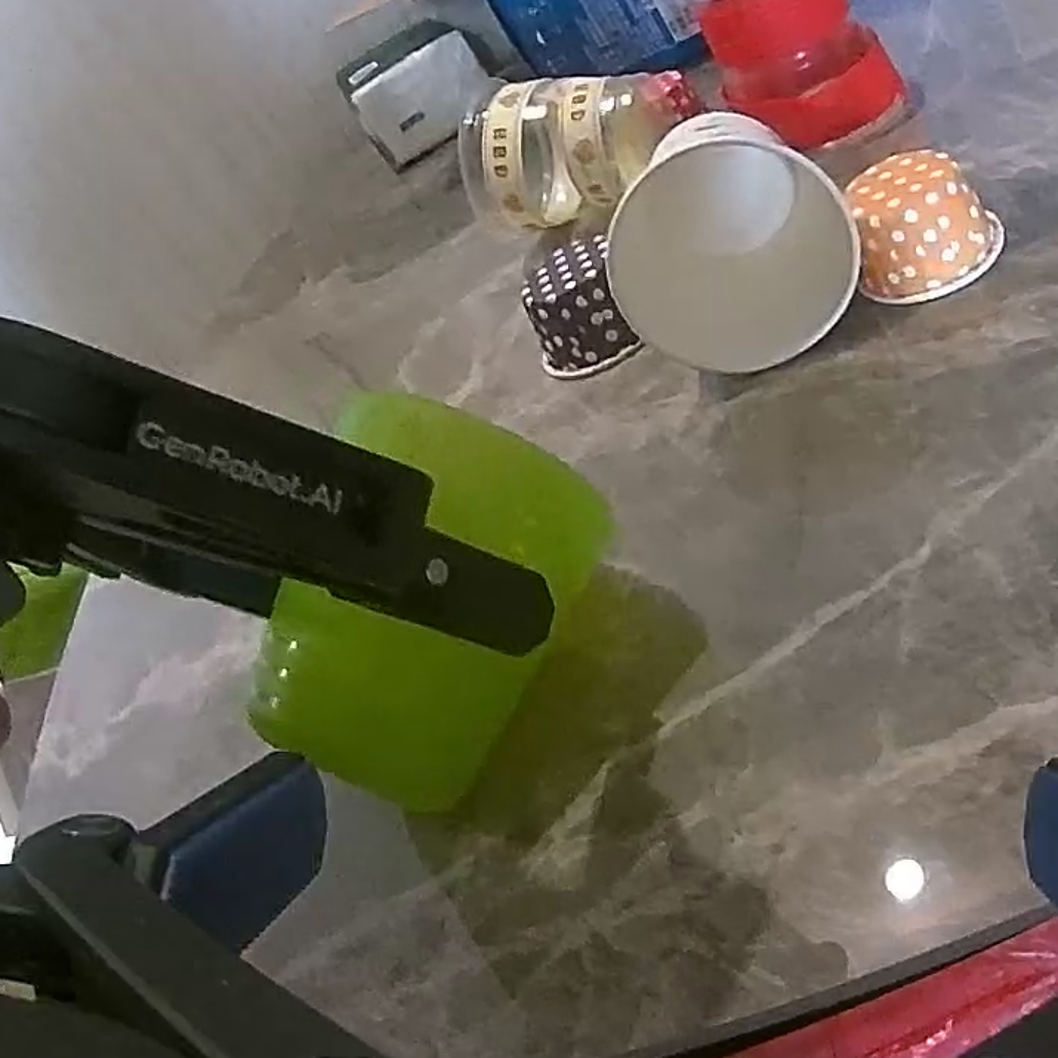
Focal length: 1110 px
1. If you crop this photo a little at a time from the bottom edge, which of the green cup at 397,709 or the orange dotted cup at 924,222 gets cut off first?
A: the green cup B: the orange dotted cup
A
2. If you crop this photo from the bottom edge upward, is the orange dotted cup at 924,222 the last of the two to be cut away, compared with the green cup at 397,709?
A: no B: yes
B
3. Gust hitting the white paper cup at 734,249 on its outward-facing side: would it move right or left in the photo?
A: left B: right
A
